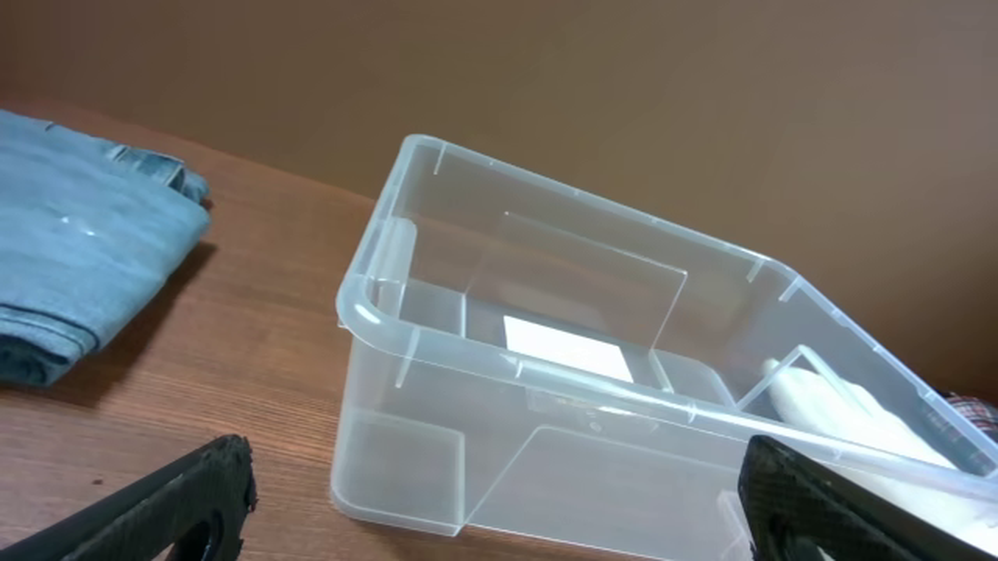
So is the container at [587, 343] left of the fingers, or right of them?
Right, as far as I can tell.
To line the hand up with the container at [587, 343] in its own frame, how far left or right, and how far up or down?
Shift 82 mm right and 197 mm down.
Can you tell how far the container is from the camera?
About 490 mm.
